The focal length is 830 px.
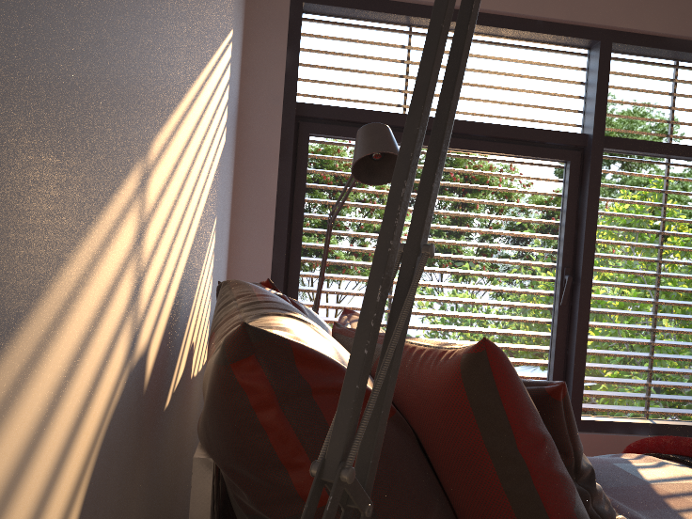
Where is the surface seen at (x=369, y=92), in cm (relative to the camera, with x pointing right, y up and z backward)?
(12, 79, -400)

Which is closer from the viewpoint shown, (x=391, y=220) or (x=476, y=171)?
(x=391, y=220)

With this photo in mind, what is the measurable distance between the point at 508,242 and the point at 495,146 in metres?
0.47

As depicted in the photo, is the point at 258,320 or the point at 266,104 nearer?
the point at 258,320

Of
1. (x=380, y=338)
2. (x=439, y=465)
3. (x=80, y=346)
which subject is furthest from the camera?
(x=380, y=338)

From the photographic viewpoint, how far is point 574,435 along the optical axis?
156 centimetres

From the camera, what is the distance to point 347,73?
3.99 metres

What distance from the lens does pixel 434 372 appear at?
127 centimetres

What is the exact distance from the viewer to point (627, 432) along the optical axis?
3959 mm

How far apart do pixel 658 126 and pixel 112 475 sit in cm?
376

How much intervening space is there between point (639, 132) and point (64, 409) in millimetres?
3885

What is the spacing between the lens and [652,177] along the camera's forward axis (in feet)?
13.6

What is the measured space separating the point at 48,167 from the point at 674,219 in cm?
398

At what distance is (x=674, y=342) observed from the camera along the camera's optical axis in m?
4.12

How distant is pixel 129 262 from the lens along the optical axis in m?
1.03

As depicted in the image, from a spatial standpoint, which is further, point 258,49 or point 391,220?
point 258,49

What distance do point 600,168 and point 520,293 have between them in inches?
28.0

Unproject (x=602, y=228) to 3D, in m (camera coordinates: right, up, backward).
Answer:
(1.28, 0.16, -4.10)

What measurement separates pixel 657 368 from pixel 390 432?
325cm

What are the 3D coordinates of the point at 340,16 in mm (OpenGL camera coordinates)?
(-20, 1135, -3998)

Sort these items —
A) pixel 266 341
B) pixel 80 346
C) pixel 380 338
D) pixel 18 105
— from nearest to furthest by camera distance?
pixel 18 105 < pixel 80 346 < pixel 266 341 < pixel 380 338

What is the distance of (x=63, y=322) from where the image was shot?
708mm

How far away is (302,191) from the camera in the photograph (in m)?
3.91
